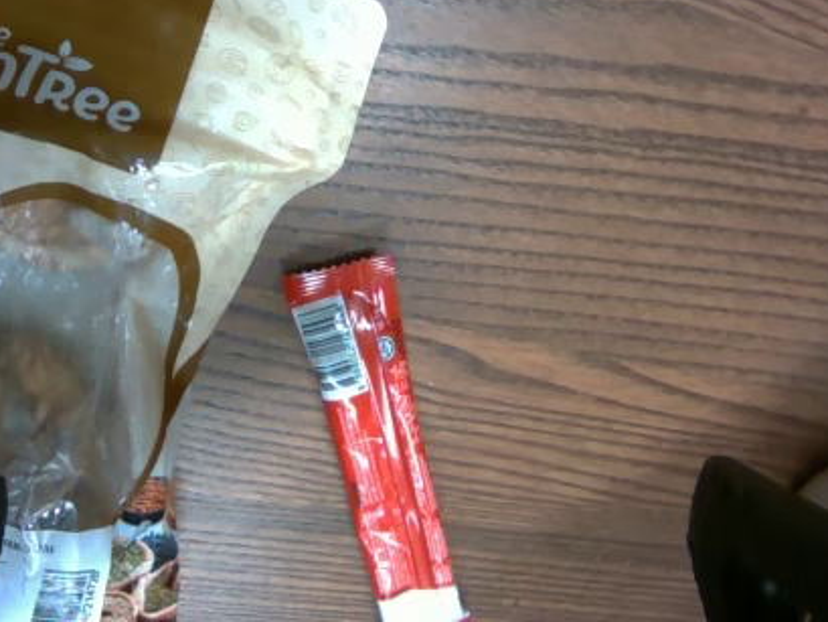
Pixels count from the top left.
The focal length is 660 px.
The end effector points straight at the beige plastic snack pouch after shifting 6.9 centimetres left and 4.2 centimetres up.
Straight-line range from the fingertips to the small red sachet: 10.5 centimetres.
